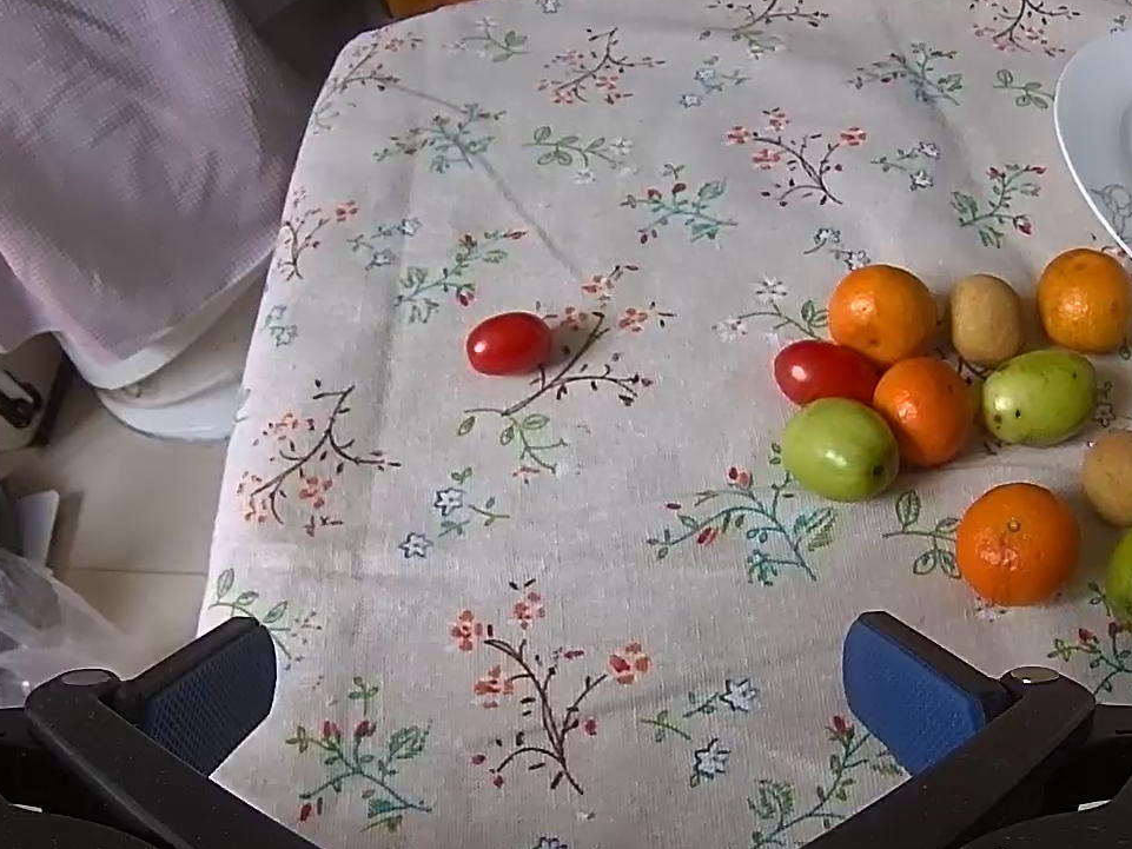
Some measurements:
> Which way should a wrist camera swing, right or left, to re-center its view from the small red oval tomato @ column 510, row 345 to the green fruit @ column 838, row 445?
right
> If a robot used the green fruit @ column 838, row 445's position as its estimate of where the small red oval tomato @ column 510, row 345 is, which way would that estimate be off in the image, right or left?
right
